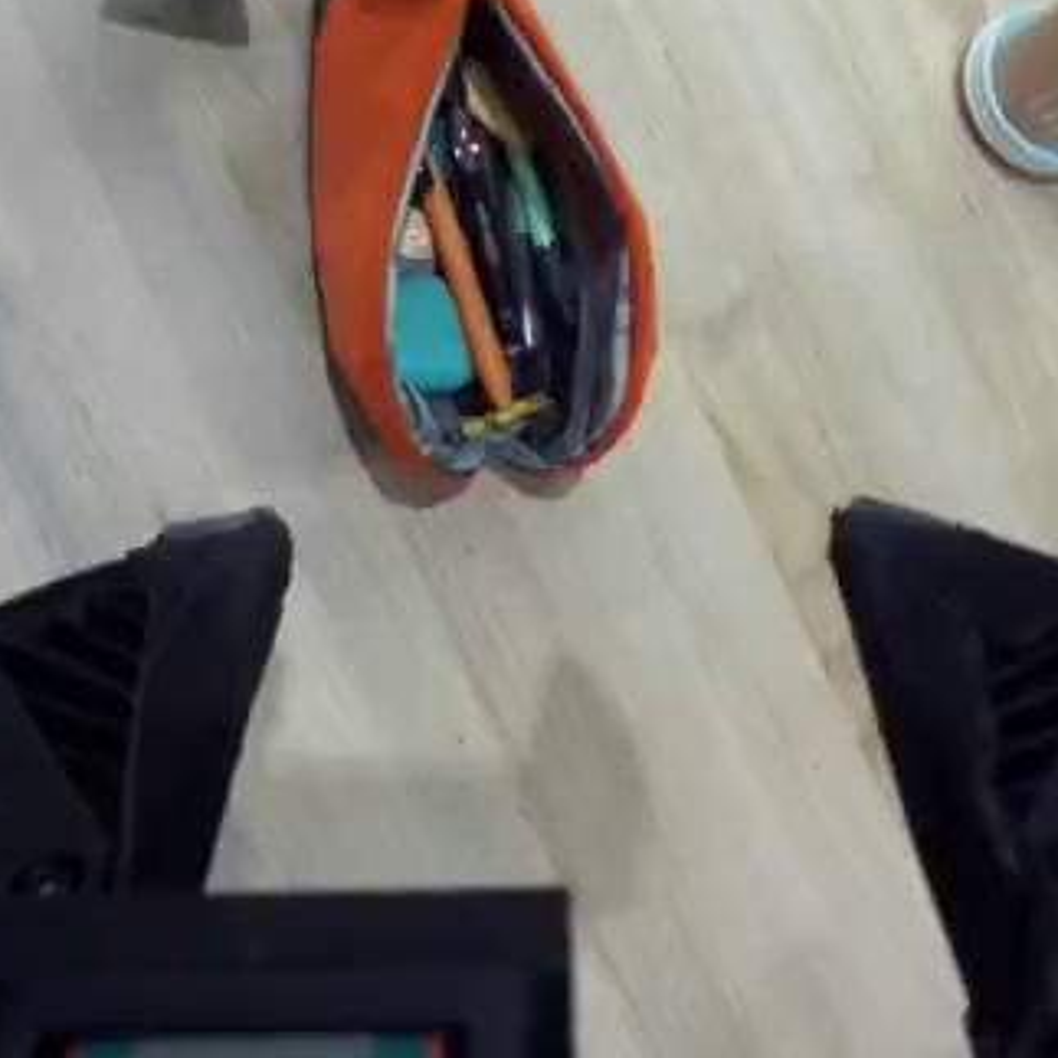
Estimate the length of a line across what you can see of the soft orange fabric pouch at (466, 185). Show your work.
True size ~ 10.9 cm
Edge pixels: (309, 202), (618, 169)
Apparent size = sqrt((618 - 309)**2 + (202 - 169)**2) = 311 px
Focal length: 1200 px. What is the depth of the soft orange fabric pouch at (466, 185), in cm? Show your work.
Depth = focal length * true size / apparent size = 1200 * 10.9 / 311 = 42.1 cm
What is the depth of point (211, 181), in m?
0.453
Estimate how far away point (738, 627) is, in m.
0.489
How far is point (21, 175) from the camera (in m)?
0.433
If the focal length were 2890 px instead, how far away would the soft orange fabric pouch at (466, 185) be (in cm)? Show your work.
Depth = focal length * true size / apparent size = 2890 * 10.9 / 311 = 101.3 cm
